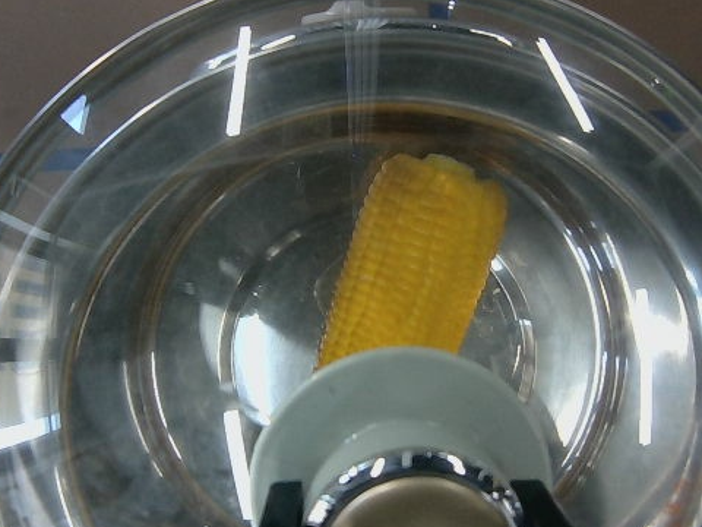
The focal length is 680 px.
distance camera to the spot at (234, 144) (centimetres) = 19.5
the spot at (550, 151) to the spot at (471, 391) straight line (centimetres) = 8.7
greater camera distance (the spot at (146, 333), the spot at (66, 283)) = spot at (146, 333)
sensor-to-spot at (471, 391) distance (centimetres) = 15.1
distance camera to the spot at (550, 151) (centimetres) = 20.2
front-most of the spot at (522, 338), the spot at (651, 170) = spot at (651, 170)
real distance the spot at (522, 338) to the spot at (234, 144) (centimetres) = 15.6
